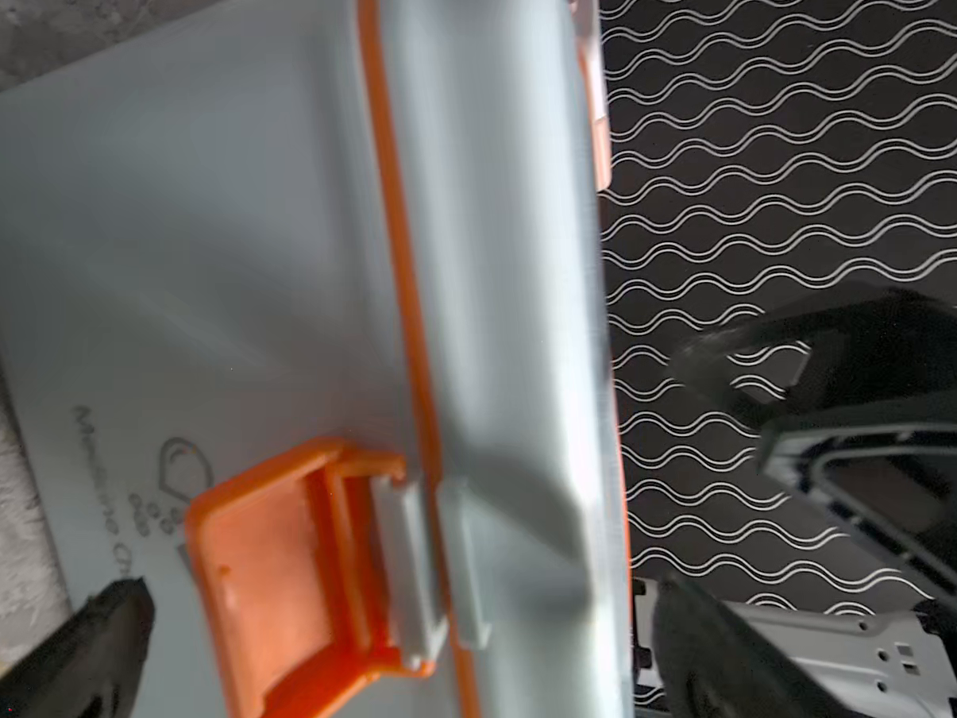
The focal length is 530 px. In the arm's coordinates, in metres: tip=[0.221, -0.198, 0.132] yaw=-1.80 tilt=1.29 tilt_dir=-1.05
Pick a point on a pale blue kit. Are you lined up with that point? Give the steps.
Pale blue kit: pixel (194, 229)
Spot straight below the gripper: (308, 600)
Offset right in the image ≈ -0.020 m
Offset up in the image ≈ 0.067 m
Image right, in the arm's axes = (cos(yaw), sin(yaw)) = (cos(-1.80), sin(-1.80)) = (-0.227, -0.974)
Image up, in the arm's axes = (-sin(yaw), cos(yaw)) = (0.974, -0.227)
Move = offset right × image right + offset up × image up = -0.020 × (-0.227, -0.974) + 0.067 × (0.974, -0.227) = (0.070, 0.004) m
Target = tip + move = (0.221, -0.198) + (0.070, 0.004) = (0.291, -0.194) m
Length of the move = √(0.070² + 0.004²) = 0.070 m
Lined up (within 0.02 m)? 0.070 ≥ 0.02, so no
